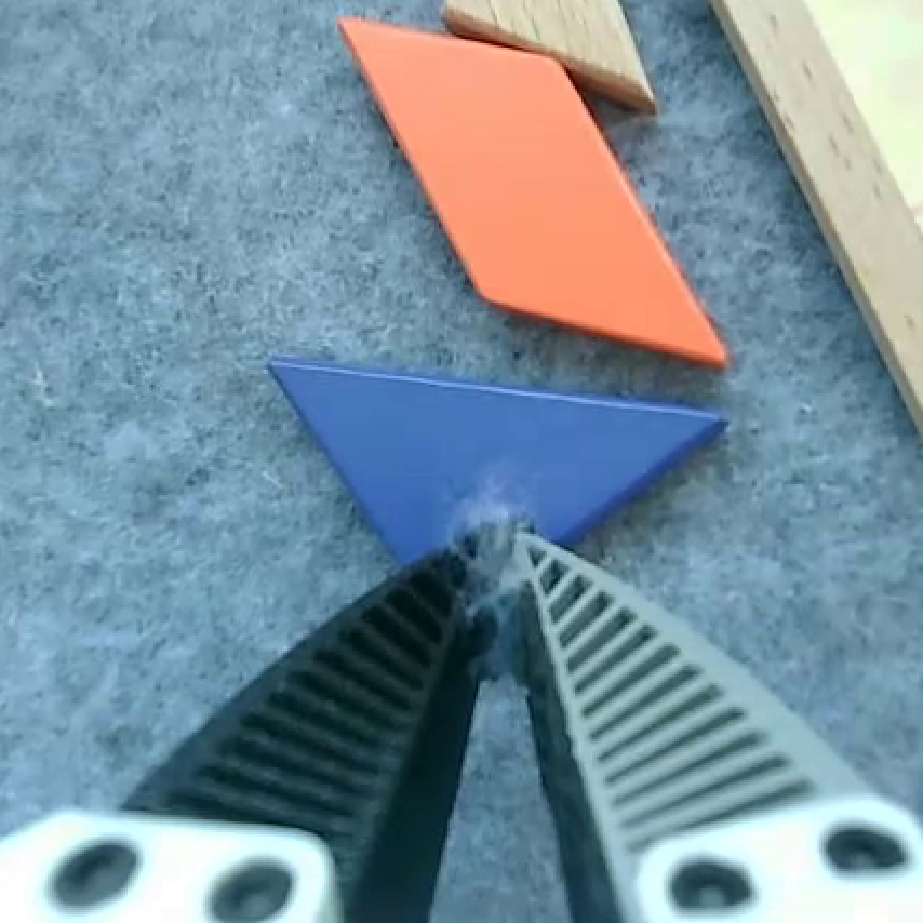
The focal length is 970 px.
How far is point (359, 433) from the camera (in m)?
0.136
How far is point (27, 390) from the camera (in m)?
0.159
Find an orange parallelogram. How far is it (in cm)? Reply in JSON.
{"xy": [554, 236], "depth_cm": 13.4}
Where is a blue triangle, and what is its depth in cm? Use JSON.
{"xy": [439, 457], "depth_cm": 13.4}
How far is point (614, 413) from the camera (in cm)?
13.0
